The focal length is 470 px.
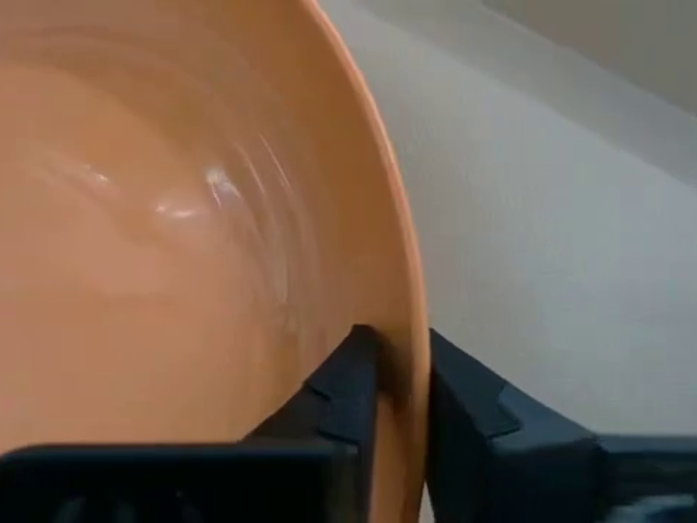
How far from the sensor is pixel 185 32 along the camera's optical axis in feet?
0.414

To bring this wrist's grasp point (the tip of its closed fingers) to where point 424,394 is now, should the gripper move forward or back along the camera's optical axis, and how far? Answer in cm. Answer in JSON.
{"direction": "back", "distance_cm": 2.4}

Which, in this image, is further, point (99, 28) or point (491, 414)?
point (99, 28)

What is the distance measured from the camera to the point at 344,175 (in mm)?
110

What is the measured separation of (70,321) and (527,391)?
12.5cm

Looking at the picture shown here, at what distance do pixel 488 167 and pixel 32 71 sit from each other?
136 mm

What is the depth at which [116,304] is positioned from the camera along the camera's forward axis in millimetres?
130

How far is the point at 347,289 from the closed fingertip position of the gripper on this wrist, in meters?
0.017

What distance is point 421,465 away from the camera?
8.6 centimetres

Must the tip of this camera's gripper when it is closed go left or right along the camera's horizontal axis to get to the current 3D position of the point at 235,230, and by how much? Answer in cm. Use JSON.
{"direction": "left", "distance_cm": 4.2}

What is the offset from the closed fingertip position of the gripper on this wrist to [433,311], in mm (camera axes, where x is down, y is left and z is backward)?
(-5, -12, -19)

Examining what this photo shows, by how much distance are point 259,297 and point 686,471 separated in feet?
0.349

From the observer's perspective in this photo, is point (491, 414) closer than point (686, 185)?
Yes

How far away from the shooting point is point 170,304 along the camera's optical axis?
0.425 ft

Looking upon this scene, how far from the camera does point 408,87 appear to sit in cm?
13.4

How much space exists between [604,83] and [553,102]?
0.013 m

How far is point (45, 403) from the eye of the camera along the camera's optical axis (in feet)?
0.419

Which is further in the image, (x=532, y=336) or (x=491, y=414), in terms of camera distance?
(x=532, y=336)

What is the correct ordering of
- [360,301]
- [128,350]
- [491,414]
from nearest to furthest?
1. [491,414]
2. [360,301]
3. [128,350]

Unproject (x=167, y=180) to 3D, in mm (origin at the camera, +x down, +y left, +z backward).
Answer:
(-23, 51, -134)

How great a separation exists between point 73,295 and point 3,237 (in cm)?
2.7

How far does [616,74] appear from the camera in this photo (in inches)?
4.76

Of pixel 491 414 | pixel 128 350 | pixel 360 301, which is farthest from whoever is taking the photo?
pixel 128 350

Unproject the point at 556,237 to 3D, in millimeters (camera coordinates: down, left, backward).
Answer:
(-6, -55, -124)

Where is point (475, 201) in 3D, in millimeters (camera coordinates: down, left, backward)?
(-16, -35, -129)

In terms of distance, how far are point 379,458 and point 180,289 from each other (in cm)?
7.2

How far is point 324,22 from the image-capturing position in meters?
0.105
